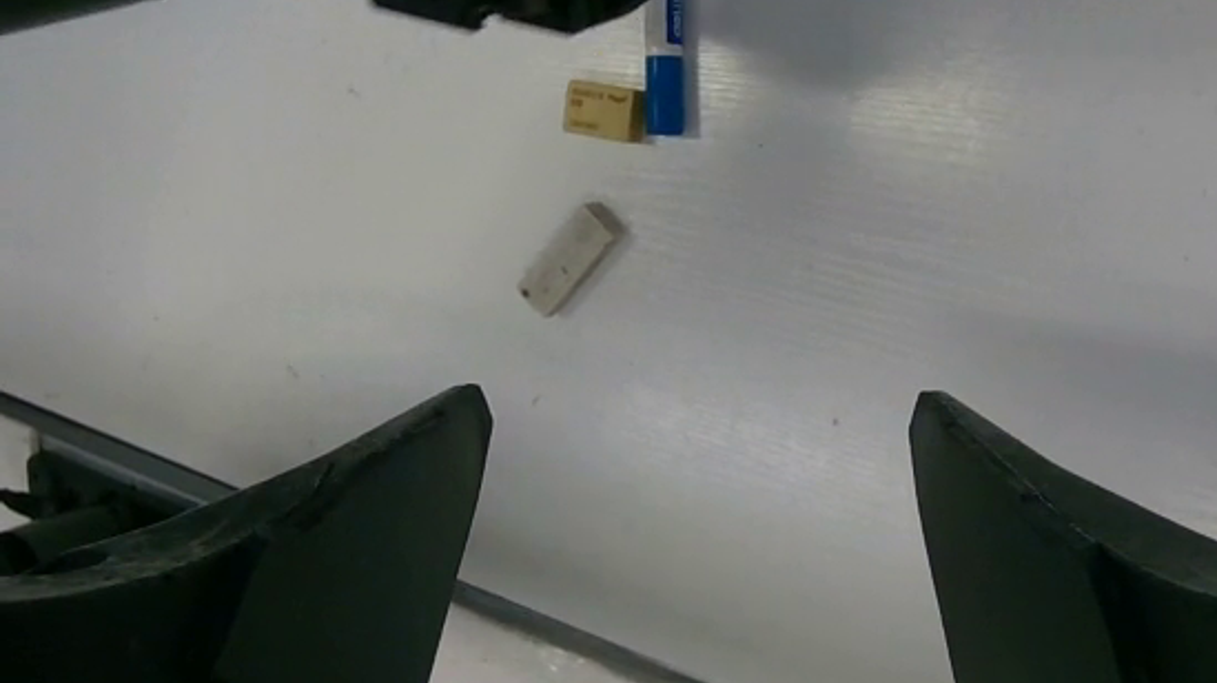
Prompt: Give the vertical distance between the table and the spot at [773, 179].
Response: Its height is 0 mm.

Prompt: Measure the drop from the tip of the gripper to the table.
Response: The drop is 193 mm.

